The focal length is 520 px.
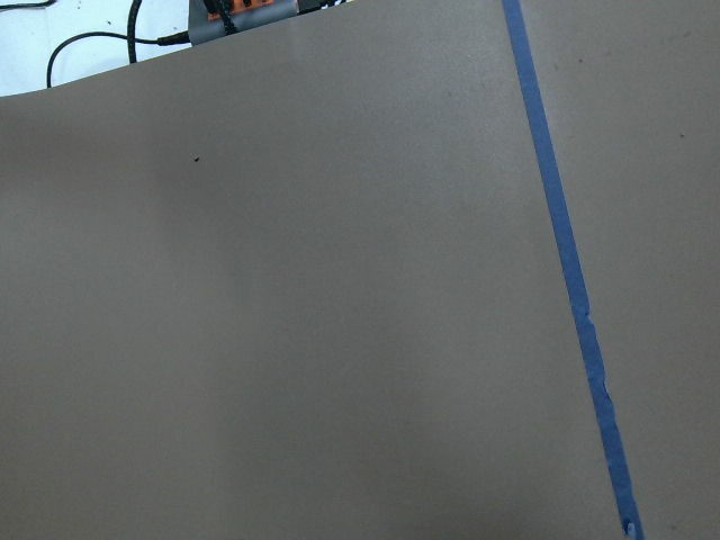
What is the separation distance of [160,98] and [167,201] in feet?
0.239

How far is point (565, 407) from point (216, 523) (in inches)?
8.61

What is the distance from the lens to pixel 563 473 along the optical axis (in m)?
0.290

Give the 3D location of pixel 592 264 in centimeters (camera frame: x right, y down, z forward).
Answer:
(13.3, -0.2, 29.9)

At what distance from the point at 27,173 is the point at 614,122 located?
389 mm

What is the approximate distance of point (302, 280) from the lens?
1.070 feet

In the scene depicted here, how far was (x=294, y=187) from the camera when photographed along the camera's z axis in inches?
13.14

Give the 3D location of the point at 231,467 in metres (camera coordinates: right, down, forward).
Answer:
(-0.080, 0.123, 0.320)

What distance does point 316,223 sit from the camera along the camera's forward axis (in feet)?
1.078

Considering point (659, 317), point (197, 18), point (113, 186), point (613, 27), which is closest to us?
point (659, 317)

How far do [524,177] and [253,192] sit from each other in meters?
0.170

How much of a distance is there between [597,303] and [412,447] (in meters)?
0.135

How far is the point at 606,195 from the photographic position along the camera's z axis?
0.992 ft

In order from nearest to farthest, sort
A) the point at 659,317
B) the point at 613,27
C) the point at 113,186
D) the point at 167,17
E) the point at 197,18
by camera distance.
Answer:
the point at 659,317 → the point at 613,27 → the point at 113,186 → the point at 197,18 → the point at 167,17

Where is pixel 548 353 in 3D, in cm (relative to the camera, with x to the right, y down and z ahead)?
(10.7, 4.9, 29.8)

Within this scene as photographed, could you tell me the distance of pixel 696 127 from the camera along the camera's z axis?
0.980ft

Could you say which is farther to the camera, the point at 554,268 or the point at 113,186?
the point at 113,186

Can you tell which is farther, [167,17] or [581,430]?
[167,17]

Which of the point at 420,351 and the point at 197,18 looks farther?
the point at 197,18

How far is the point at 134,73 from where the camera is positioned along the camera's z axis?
0.360 meters

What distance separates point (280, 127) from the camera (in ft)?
1.114

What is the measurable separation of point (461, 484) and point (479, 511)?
17 mm

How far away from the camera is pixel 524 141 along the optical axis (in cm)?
31.4
